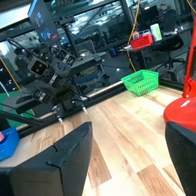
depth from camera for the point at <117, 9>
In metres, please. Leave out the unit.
3.55

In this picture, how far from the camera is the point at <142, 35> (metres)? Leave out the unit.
2.39

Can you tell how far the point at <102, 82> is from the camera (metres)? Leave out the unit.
3.54

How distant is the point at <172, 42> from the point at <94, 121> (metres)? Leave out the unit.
2.76

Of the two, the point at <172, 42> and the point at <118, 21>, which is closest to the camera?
point at <172, 42>

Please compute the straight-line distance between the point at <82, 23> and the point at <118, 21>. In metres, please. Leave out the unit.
0.74

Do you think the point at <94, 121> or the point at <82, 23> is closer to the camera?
point at <94, 121>

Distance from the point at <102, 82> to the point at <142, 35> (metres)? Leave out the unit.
1.38

